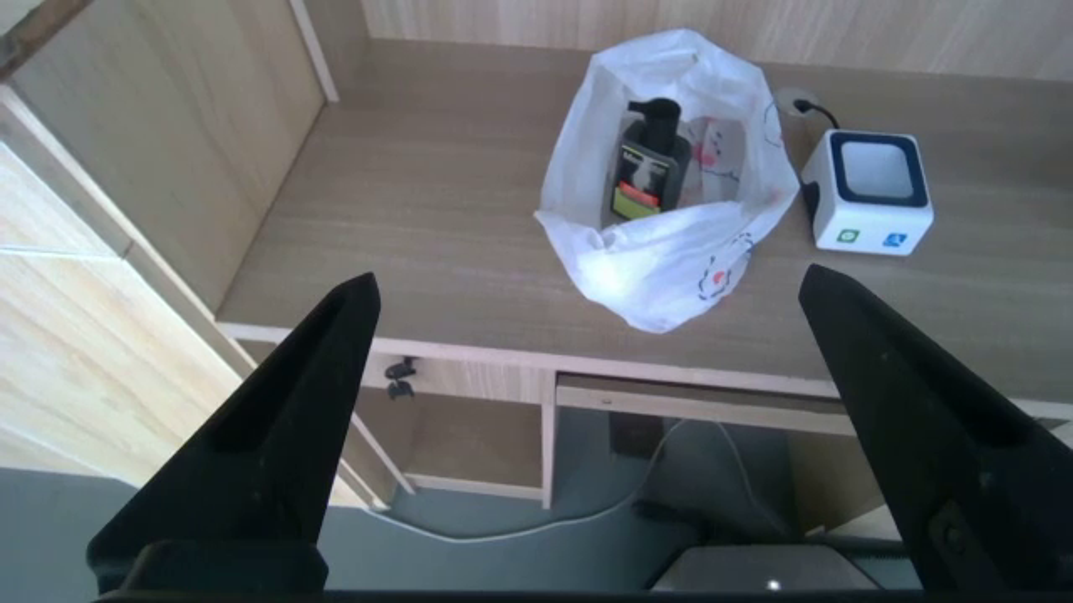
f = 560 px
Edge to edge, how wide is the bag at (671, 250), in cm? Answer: 22.0
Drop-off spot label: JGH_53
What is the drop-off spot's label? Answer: The drop-off spot's label is JGH_53.
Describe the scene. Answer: An open white plastic bag holding a dark pump bottle sits on a wooden desk, with a small white cube-shaped device to its right. Below the desk are an open compartment and a pale cable running along the grey floor. Two black gripper fingers reach in from the lower left and right.
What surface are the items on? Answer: A wooden desk
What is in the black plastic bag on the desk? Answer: The bag on the desk is white, not black, and it holds a dark pump bottle.
